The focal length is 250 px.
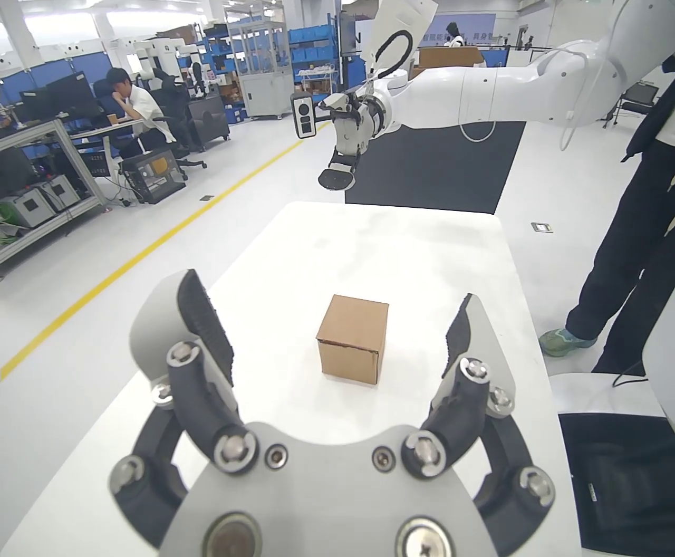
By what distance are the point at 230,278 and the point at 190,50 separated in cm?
532.7

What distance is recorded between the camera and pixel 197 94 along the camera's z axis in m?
4.142

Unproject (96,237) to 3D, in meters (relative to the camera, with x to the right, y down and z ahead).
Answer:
(-2.105, -0.407, 2.167)

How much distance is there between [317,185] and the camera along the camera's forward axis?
8.529 feet

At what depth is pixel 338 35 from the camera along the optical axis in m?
6.006

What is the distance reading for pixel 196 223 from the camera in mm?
2170

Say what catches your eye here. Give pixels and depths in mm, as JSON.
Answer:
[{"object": "carton", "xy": [353, 336], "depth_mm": 314}]

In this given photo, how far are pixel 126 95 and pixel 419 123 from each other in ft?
11.281

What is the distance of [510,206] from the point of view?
80.83 inches

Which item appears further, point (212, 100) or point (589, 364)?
point (212, 100)

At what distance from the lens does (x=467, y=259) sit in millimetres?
525

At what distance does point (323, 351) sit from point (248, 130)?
231.48 inches

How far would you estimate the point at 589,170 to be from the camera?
8.143 feet

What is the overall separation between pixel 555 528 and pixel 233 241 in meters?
2.013

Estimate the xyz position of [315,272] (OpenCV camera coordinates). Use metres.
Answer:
(-0.028, -0.019, 0.539)

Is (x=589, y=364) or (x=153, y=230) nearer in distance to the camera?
(x=589, y=364)

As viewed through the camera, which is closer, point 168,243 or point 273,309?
point 273,309

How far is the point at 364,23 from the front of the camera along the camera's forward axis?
254.34 inches
